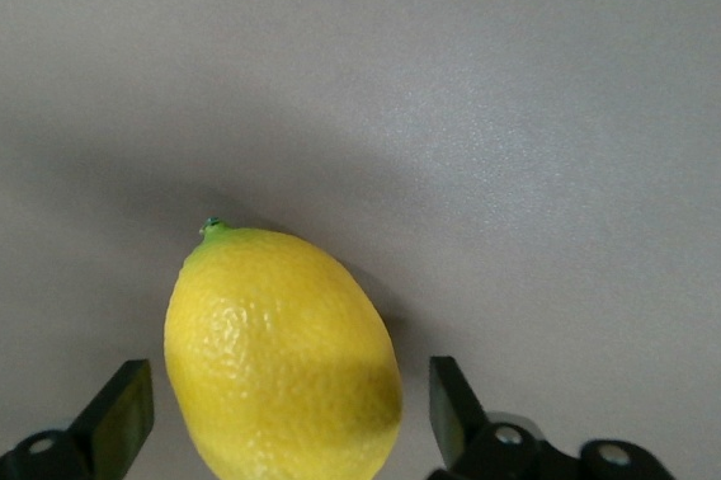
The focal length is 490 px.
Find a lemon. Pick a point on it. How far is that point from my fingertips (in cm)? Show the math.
Where the fingertips would meet: pixel (291, 367), depth ≈ 16.4 cm
Lemon: pixel (283, 371), depth ≈ 12.4 cm
Ahead = object depth - fingertip depth = 12.4 - 16.4 = -4.0 cm
Right of the fingertips ≈ 0.1 cm
Down from the fingertips ≈ -1.4 cm
Straight-line distance = sqrt(ahead^2 + right^2 + down^2) = sqrt((-4.0)^2 + 0.1^2 + (-1.4)^2) = 4.2 cm
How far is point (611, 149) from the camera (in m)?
0.165
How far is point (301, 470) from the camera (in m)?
0.122
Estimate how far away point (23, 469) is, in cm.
9.7
